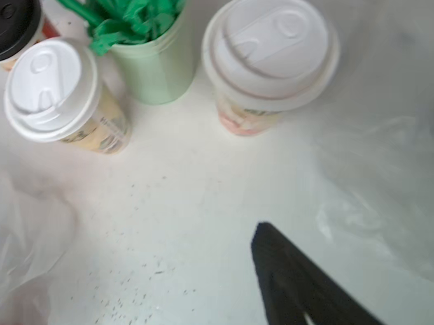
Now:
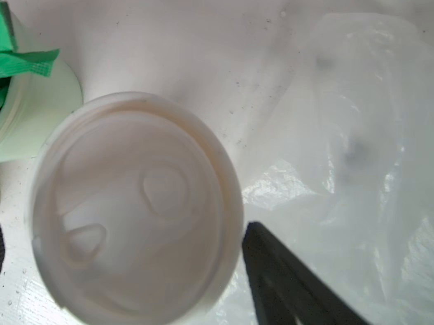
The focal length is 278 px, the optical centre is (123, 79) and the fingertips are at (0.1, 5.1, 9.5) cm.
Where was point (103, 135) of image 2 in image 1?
[252, 3]
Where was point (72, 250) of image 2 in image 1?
[237, 53]
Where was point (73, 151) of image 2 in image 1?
[235, 11]
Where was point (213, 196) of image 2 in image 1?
[321, 29]
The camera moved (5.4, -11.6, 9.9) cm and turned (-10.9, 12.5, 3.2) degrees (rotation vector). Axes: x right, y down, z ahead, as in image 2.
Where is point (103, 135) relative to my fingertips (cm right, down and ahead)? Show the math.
Same point in image 1: (252, 3)
Lens distortion: small
With the camera's turn undone = (252, 3) rotated by (10.9, -12.5, -3.2) degrees = (185, -55)
Shift in y = -55 - 135 = -190 px
Pixels from centre = -55 - 79 = -134 px
Depth = (focal length × move down - pixels from centre × move ahead) / shift = (278 × (-11.6) - (-134) × 9.9) / (-190) = (-3224.8 - (-1326.6)) / (-190) = -1898.2 / (-190) = 10.0 cm
Right of the camera = (x - centre x) × depth / focal length = (103 - 123) × 10.0 / 278 = -0.7 cm
Down from the camera = (y - centre y) × depth / focal length = (135 - 79) × 10.0 / 278 = 2.0 cm
Offset = (right, down, depth) - fingertips = (-0.7, 2.0, 10.0) - (0.1, 5.1, 9.5) = (-0.8, -3.1, 0.5) cm
Between the fingers? no
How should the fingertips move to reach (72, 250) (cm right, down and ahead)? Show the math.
Same point in image 1: (237, 53)
Lens distortion: small
With the camera's turn undone = (237, 53) rotated by (10.9, -12.5, -3.2) degrees = (171, -3)
Shift in y = -3 - 250 = -253 px
Pixels from centre = -3 - 79 = -82 px
Depth = (focal length × move down - pixels from centre × move ahead) / shift = (278 × (-11.6) - (-82) × 9.9) / (-253) = (-3224.8 - (-811.8)) / (-253) = -2413 / (-253) = 9.5 cm
Right of the camera ≈ -1.8 cm
Down from the camera ≈ 5.5 cm
Offset = (right, down, depth) - fingertips = (-1.8, 5.5, 9.5) - (0.1, 5.1, 9.5) = (-1.9, 0.4, 0.0) cm
Between the fingers? yes
